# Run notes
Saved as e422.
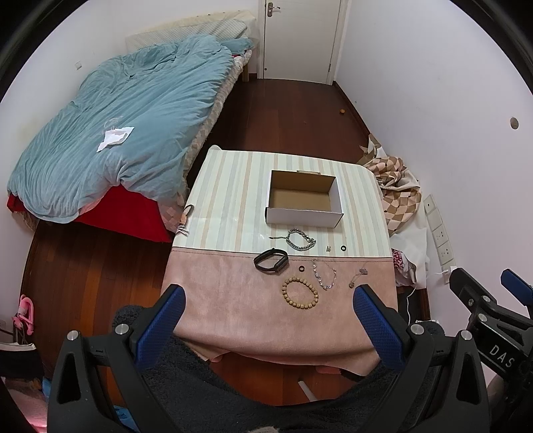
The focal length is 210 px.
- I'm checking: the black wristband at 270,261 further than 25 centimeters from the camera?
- yep
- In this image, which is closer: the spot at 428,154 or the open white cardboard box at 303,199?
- the open white cardboard box at 303,199
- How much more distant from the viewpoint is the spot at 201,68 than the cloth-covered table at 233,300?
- 39.3 centimeters
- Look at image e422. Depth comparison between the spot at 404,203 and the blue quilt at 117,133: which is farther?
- the spot at 404,203
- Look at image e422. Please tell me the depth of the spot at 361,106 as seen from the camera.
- 148.9 centimeters
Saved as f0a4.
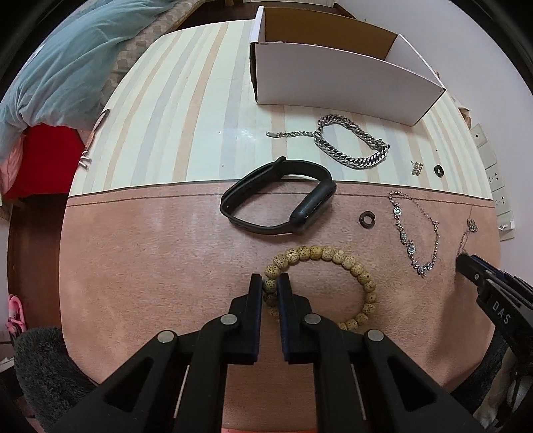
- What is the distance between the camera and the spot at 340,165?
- 15.7 centimeters
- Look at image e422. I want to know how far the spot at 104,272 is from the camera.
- 82.6 centimeters
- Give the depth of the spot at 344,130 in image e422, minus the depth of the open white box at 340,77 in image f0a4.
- 138.9 centimeters
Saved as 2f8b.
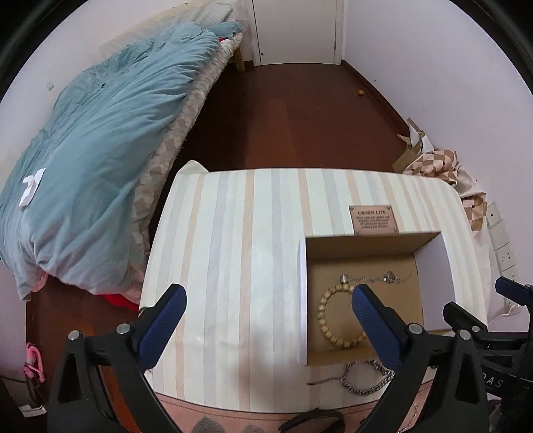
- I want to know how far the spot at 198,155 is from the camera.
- 102.9 centimeters
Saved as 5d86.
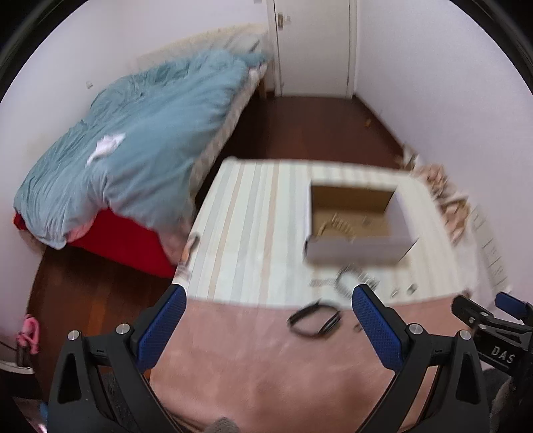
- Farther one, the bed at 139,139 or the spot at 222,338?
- the bed at 139,139
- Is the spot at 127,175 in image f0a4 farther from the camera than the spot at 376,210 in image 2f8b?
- nope
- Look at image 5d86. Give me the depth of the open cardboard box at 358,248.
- 28.4 centimeters
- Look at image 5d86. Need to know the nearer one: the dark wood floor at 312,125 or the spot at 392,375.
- the spot at 392,375
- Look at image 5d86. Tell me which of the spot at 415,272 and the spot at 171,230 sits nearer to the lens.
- the spot at 415,272
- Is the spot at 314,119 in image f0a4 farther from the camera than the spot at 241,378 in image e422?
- nope
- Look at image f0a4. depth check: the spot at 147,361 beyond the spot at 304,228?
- nope
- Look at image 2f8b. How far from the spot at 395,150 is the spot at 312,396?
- 120.4 centimeters
